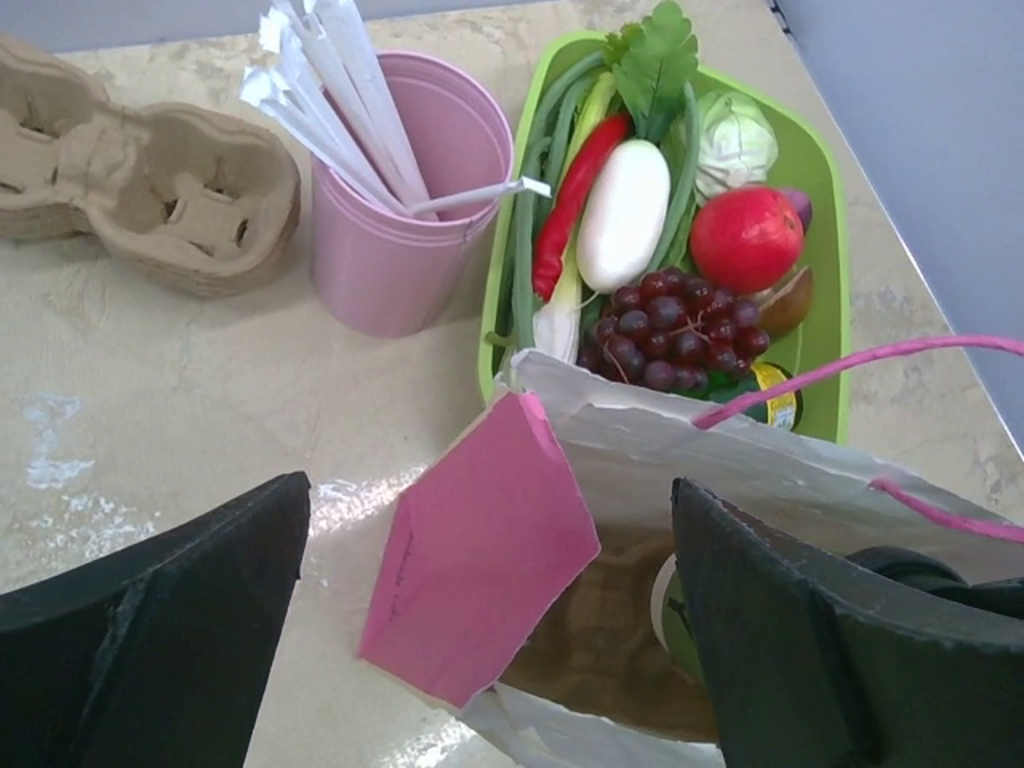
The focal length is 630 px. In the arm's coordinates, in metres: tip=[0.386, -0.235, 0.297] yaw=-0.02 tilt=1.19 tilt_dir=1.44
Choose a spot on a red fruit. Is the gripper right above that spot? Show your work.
Red fruit: pixel (748, 231)
Spot straight below the gripper: (385, 562)
Offset right in the image ~ 0.226 m
Offset up in the image ~ 0.223 m
Image right, in the arm's axes = (cos(yaw), sin(yaw)) = (cos(-0.02), sin(-0.02)) = (1.000, -0.020)
Image up, in the arm's axes = (-sin(yaw), cos(yaw)) = (0.020, 1.000)
Move = offset right * image right + offset up * image up = 0.226 * (1.000, -0.020) + 0.223 * (0.020, 1.000) = (0.230, 0.218) m
Target = tip + move = (0.386, -0.235) + (0.230, 0.218) = (0.616, -0.017) m
Distance to move = sqrt(0.230**2 + 0.218**2) = 0.317 m
Lined up (within 0.02 m)? 0.317 >= 0.02, so no
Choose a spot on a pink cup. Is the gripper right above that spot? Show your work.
Pink cup: pixel (386, 268)
Spot straight below the gripper: (385, 562)
Offset right in the image ~ -0.019 m
Offset up in the image ~ 0.152 m
Image right, in the arm's axes = (cos(yaw), sin(yaw)) = (cos(-0.02), sin(-0.02)) = (1.000, -0.020)
Image up, in the arm's axes = (-sin(yaw), cos(yaw)) = (0.020, 1.000)
Move = offset right * image right + offset up * image up = -0.019 * (1.000, -0.020) + 0.152 * (0.020, 1.000) = (-0.016, 0.152) m
Target = tip + move = (0.386, -0.235) + (-0.016, 0.152) = (0.370, -0.083) m
Distance to move = sqrt((-0.016)**2 + 0.152**2) = 0.153 m
Lined up (within 0.02 m)? 0.153 >= 0.02, so no
